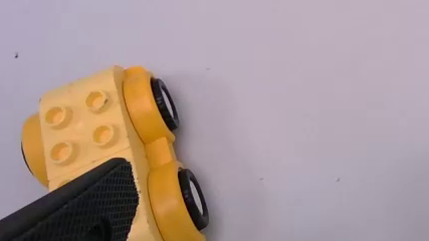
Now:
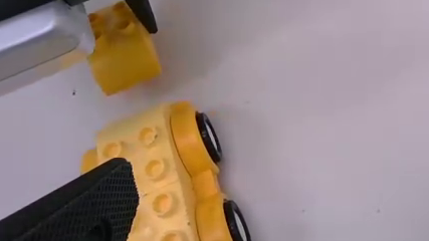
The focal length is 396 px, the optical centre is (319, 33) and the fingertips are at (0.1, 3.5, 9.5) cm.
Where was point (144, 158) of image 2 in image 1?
[92, 123]
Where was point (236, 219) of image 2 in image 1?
[191, 188]
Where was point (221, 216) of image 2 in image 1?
[175, 184]
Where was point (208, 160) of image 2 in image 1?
[163, 127]
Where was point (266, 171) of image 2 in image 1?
[225, 139]
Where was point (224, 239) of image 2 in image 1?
[178, 208]
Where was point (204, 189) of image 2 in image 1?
[158, 157]
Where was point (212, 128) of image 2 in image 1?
[168, 94]
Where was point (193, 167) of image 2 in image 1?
[146, 134]
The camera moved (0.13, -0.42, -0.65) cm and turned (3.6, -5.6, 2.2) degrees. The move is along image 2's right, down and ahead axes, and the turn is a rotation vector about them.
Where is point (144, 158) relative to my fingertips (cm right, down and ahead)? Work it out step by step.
Same point in image 1: (92, 123)
Lens distortion: small
Without the rotation = (92, 123) rotated by (-3.6, 5.6, -2.2) degrees = (142, 152)
Parallax in y = 152 - 158 = -6 px, too small to triangulate
Depth by eye: about 17.1 cm
Right of the camera = (x - centre x) * depth / focal length = (144 - 319) * 17.1 / 396 = -7.6 cm
Down from the camera = (y - centre y) * depth / focal length = (158 - 33) * 17.1 / 396 = 5.4 cm
From the fingertips = (right, down, depth) - fingertips = (-7.6, 5.4, 17.1) - (0.1, 3.5, 9.5) = (-7.7, 1.9, 7.6) cm
Would closing now pinch that exact spot? no
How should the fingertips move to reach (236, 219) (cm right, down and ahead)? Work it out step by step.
Same point in image 1: (191, 188)
Lens distortion: small
Without the rotation = (191, 188) rotated by (-3.6, 5.6, -2.2) degrees = (236, 217)
Parallax in y = 217 - 219 = -2 px, too small to triangulate
Depth by eye: about 17.4 cm
Right of the camera = (x - centre x) * depth / focal length = (236 - 319) * 17.4 / 396 = -3.6 cm
Down from the camera = (y - centre y) * depth / focal length = (219 - 33) * 17.4 / 396 = 8.2 cm
From the fingertips = (right, down, depth) - fingertips = (-3.6, 8.2, 17.4) - (0.1, 3.5, 9.5) = (-3.7, 4.7, 7.9) cm
Would closing now pinch that exact spot? no
